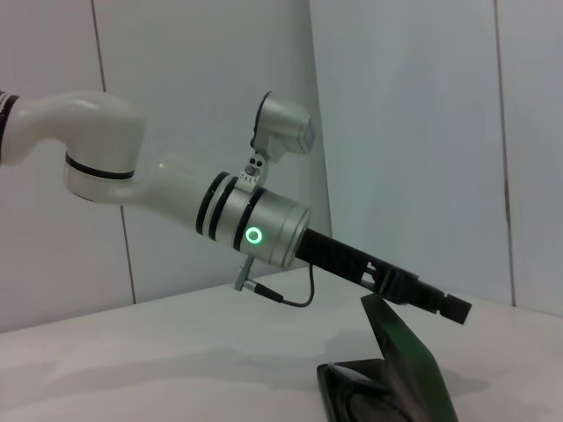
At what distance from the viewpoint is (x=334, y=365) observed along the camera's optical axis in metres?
0.512

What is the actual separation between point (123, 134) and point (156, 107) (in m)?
0.412

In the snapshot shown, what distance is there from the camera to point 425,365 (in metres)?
0.361

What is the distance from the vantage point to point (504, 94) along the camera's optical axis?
625mm

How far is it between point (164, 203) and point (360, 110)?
50.6 cm

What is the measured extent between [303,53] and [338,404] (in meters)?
0.665

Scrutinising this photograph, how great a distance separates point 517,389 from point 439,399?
155mm

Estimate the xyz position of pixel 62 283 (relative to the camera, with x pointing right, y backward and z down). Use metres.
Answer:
(-0.319, -0.761, 0.101)

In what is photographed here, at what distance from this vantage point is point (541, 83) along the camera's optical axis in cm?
58.4

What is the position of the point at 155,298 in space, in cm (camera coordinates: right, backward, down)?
(-20.9, -84.4, 13.6)

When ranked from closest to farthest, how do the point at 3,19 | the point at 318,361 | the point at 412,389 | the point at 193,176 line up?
1. the point at 412,389
2. the point at 193,176
3. the point at 318,361
4. the point at 3,19

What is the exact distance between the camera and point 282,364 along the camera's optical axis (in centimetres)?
55.3

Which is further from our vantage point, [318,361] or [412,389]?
[318,361]

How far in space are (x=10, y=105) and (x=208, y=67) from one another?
476mm

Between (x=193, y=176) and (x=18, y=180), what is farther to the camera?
(x=18, y=180)

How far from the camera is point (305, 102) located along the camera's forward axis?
0.958 metres

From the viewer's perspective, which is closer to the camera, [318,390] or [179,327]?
[318,390]

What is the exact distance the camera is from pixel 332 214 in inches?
39.48

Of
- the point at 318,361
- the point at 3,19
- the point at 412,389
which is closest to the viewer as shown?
the point at 412,389

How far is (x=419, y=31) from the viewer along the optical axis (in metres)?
0.720

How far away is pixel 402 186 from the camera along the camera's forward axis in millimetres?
810

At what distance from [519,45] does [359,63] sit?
286 millimetres

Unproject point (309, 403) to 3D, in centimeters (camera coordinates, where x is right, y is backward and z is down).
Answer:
(1.9, -46.4, 16.6)
